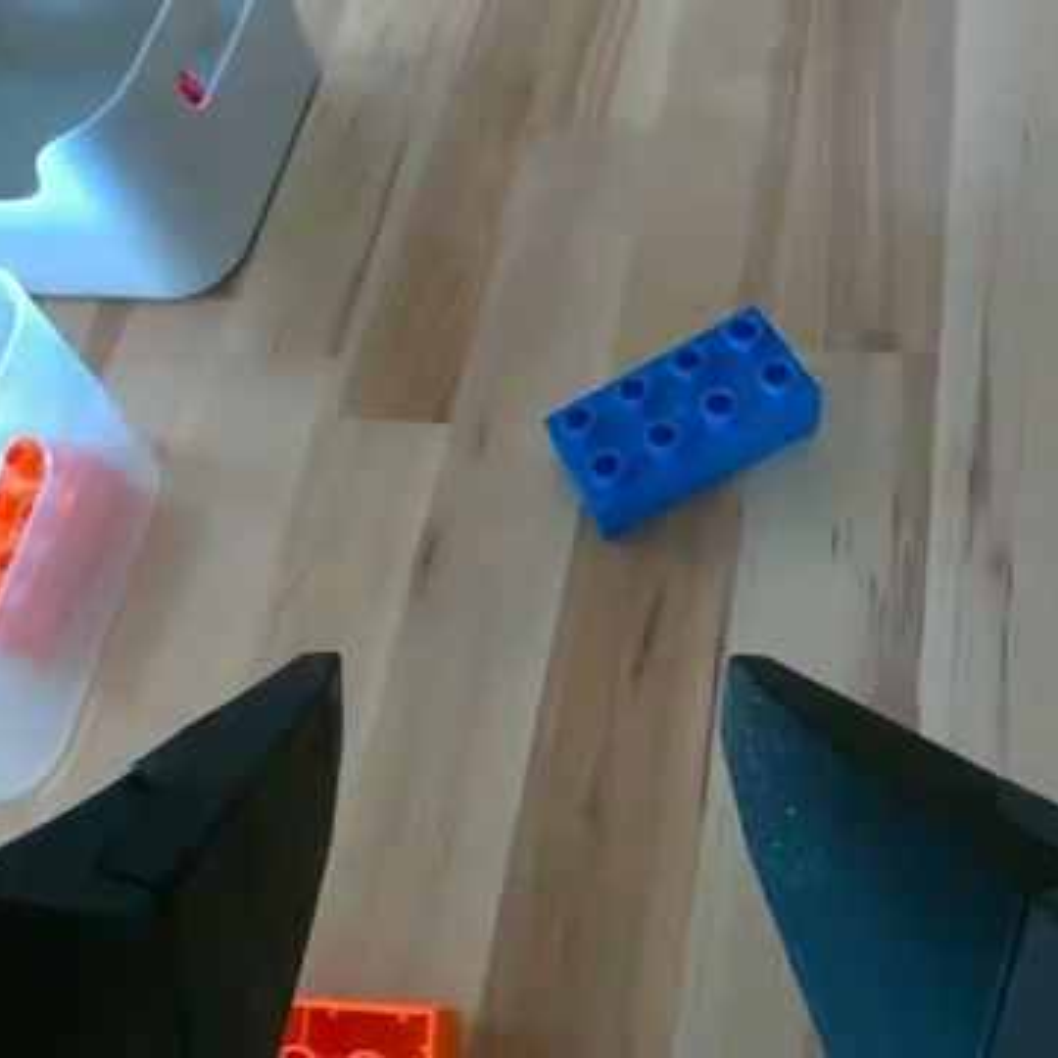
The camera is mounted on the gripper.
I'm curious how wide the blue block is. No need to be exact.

roughly 4cm

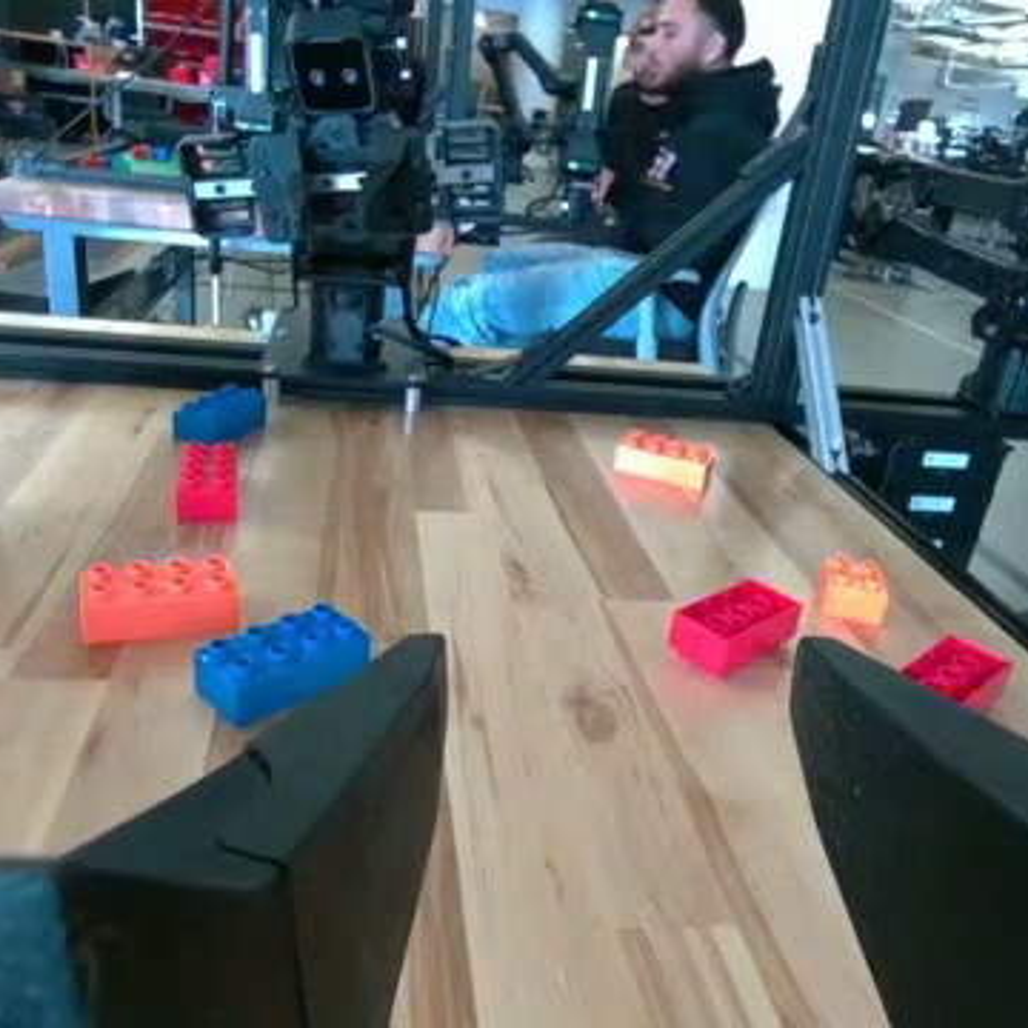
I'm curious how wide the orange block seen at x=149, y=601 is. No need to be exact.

roughly 3cm

